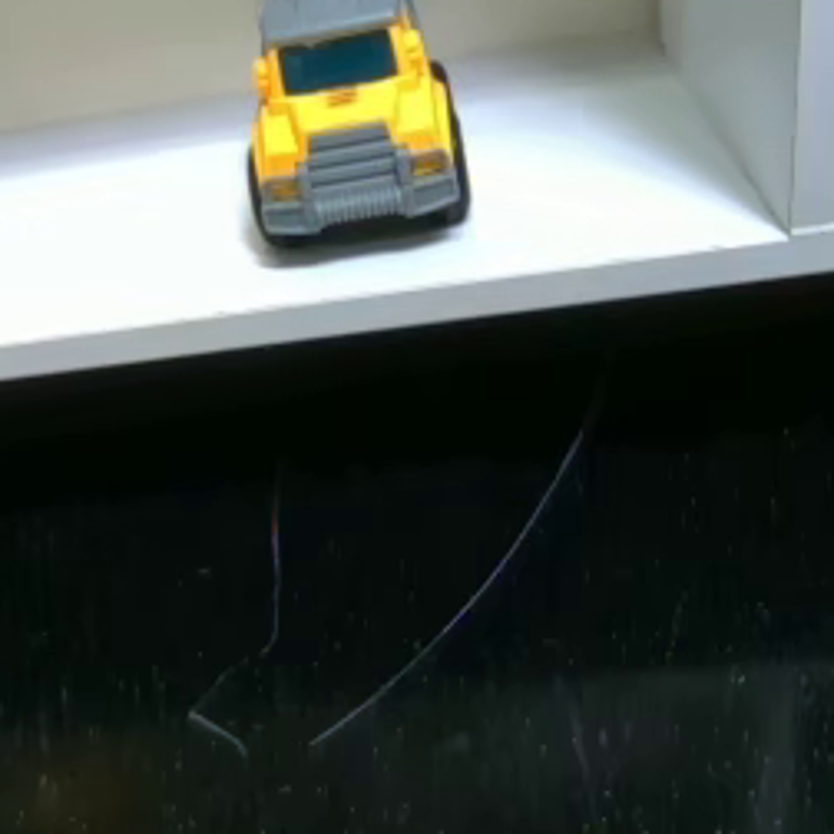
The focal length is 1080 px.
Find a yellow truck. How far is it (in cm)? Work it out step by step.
Location: (355, 100)
Endpoints: (257, 102), (447, 77)
Span in pixels = √((447 − 257)² + (102 − 77)²) = 192 px
Physical span ≈ 5.7 cm
Distance from the camera = focal length × physical span / span in pixels = 1080 × 5.7 / 192 = 32.1 cm
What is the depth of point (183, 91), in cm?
46.1
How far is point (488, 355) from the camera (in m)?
0.432
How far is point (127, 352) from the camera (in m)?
0.310
